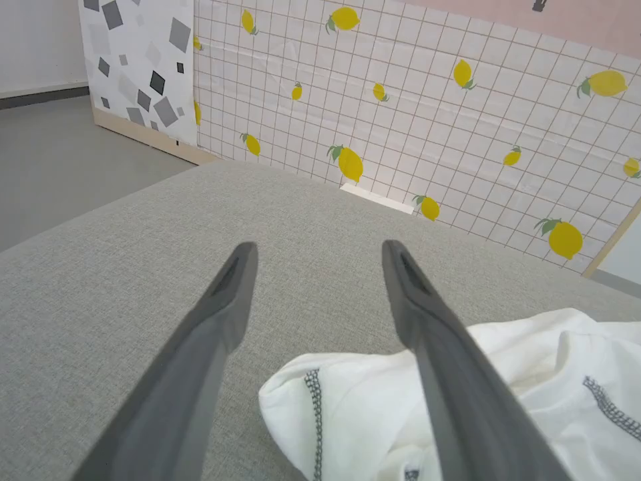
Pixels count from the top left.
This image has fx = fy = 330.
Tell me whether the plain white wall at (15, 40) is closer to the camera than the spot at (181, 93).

no

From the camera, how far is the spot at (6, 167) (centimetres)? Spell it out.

one hundred centimetres

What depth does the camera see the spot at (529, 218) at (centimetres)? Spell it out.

eighty-four centimetres

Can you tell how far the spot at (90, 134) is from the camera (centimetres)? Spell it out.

one hundred twenty-seven centimetres

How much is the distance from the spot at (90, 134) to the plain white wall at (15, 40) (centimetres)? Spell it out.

fifty-five centimetres

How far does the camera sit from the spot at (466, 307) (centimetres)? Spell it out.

thirty centimetres

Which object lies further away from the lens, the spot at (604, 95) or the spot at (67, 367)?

the spot at (604, 95)

